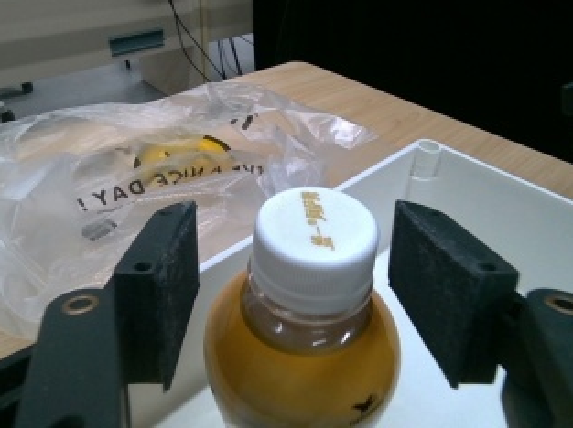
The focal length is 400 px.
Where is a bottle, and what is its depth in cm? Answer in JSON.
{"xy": [302, 350], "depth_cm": 8.1}
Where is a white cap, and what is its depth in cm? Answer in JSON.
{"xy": [315, 236], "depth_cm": 7.5}
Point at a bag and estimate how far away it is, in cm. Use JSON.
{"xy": [46, 185], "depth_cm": 27.2}
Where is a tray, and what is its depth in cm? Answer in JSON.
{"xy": [572, 249], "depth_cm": 25.3}
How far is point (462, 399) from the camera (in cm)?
23.1
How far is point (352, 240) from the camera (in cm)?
7.4
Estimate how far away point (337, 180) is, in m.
0.331
